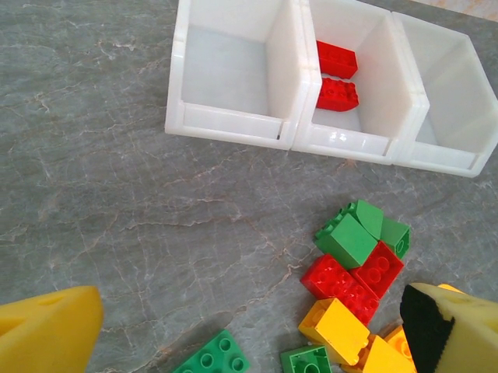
Prompt: For someone standing in front of the camera and facing it, is the red plastic brick at (x=383, y=266) to their right or left?
Response: left

Prompt: To keep the red plastic brick at (x=383, y=266) in view, which half of the photo should you cover, the left or right?
Response: left

